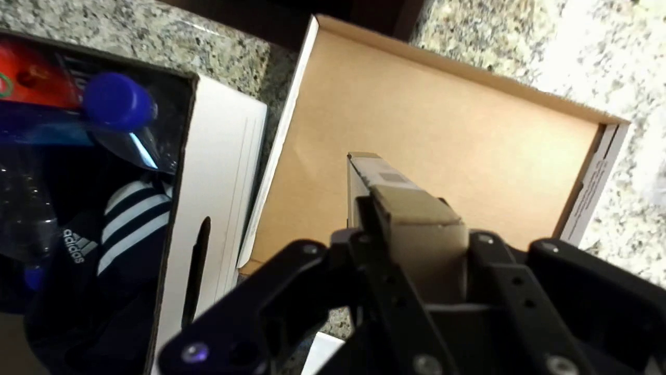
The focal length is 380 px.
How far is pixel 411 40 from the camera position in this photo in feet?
1.574

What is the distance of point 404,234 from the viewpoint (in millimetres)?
119

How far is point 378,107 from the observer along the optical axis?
483 millimetres

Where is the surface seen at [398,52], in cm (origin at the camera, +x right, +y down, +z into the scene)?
(7.7, -16.6, 46.8)

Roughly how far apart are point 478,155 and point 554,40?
0.557 feet

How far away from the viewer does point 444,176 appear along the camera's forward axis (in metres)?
0.499

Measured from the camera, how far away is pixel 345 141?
1.602 ft

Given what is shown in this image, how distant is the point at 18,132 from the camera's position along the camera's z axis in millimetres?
275

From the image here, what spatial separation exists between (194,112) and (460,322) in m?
0.197

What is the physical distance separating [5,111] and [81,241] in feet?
0.426

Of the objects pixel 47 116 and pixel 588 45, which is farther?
pixel 588 45

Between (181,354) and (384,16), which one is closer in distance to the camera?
(181,354)

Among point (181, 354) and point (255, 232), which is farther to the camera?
point (255, 232)

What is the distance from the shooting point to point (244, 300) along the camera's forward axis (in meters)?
0.097

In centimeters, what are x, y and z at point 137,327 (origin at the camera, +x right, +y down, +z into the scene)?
(-18.1, 12.8, 34.9)

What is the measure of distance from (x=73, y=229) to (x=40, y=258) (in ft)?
0.140

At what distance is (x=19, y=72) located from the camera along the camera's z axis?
24.1 centimetres
